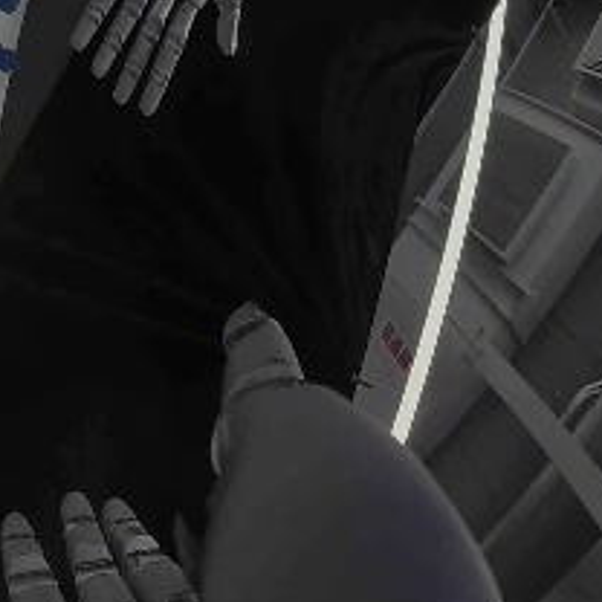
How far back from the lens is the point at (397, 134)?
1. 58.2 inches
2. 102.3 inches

1

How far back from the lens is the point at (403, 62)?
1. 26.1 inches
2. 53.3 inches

2

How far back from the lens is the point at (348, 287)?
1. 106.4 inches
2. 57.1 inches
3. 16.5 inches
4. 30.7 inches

2

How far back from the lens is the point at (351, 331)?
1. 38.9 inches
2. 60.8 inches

2

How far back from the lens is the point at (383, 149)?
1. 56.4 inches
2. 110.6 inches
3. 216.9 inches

1

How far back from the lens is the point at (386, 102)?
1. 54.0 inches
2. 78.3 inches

1

